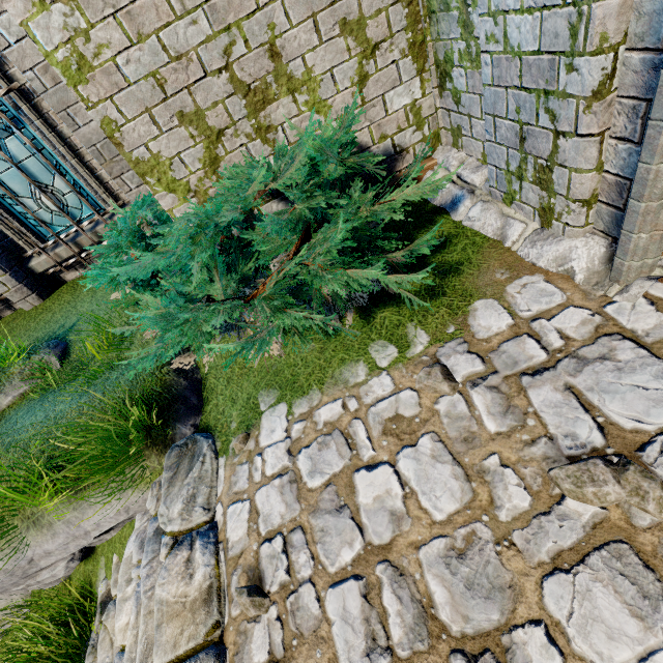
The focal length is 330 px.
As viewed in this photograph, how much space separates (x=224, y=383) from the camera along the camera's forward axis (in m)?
3.37

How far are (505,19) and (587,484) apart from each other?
98.1 inches

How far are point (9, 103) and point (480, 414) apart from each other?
23.7 ft

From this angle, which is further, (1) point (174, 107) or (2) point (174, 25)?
(1) point (174, 107)

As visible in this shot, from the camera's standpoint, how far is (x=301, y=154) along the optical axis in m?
2.51

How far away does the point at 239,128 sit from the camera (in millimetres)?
3107

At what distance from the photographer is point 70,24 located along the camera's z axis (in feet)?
8.03

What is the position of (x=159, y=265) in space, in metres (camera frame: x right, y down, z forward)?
(-1.33, -0.51, 2.55)

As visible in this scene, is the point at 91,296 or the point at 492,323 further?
the point at 91,296

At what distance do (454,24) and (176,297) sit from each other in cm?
308

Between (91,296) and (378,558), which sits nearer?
(378,558)

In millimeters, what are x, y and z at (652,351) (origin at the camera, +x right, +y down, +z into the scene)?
(1656, 104, 1712)

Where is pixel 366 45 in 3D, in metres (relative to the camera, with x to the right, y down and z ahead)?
(0.31, -2.54, 2.94)

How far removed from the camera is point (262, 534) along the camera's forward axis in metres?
2.14

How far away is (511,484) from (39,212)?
777 cm

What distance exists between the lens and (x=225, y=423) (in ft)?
10.0

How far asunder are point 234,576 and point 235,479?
61cm

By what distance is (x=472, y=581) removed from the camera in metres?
1.53

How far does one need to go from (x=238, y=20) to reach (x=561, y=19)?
92.4 inches

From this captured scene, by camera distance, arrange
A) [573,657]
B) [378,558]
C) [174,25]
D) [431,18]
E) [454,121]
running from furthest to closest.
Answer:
[454,121], [431,18], [174,25], [378,558], [573,657]

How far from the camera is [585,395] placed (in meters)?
1.71

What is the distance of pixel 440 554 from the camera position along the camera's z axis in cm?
165

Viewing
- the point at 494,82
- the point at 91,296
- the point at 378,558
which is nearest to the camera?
the point at 378,558
